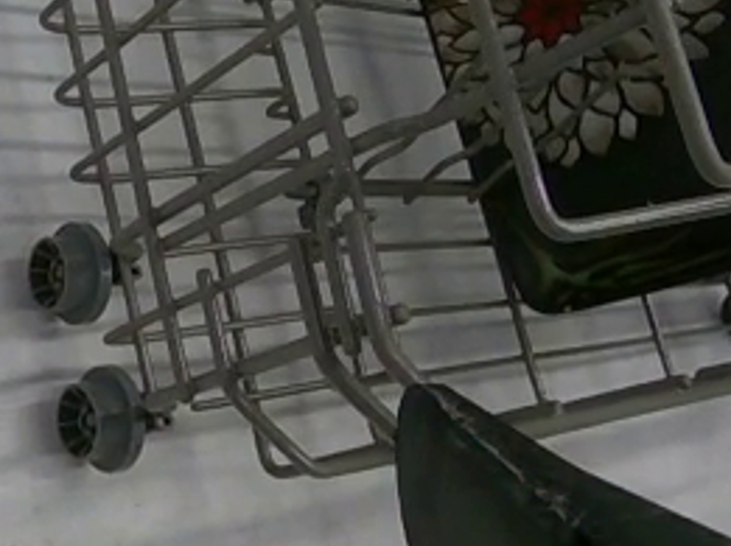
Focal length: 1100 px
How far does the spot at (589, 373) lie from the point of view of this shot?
Around 60.4 cm

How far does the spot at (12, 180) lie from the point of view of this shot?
Around 38.7 cm

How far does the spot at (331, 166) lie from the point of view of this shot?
Around 27.7 cm

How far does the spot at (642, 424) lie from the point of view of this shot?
Around 62.2 cm

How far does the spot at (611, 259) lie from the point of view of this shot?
Around 49.5 cm

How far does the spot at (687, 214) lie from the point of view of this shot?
Around 26.1 cm

